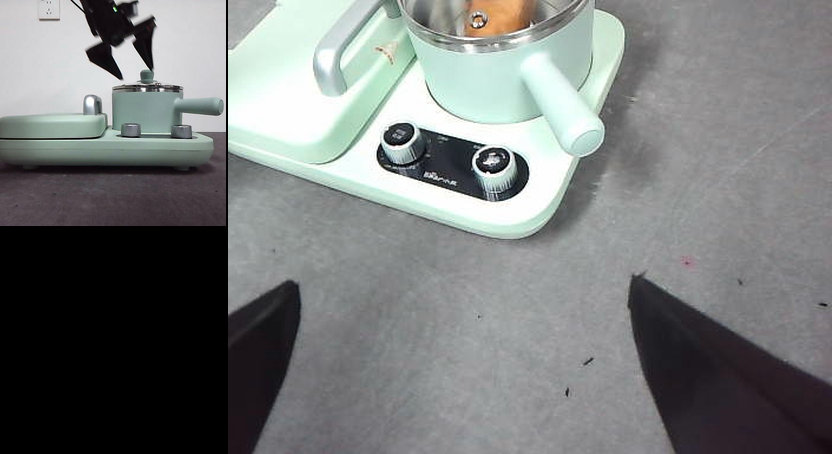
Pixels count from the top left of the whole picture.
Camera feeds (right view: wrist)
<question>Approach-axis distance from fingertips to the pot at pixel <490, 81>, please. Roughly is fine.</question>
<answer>Still 30 cm.</answer>
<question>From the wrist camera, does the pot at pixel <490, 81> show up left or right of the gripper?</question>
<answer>Should be right.</answer>
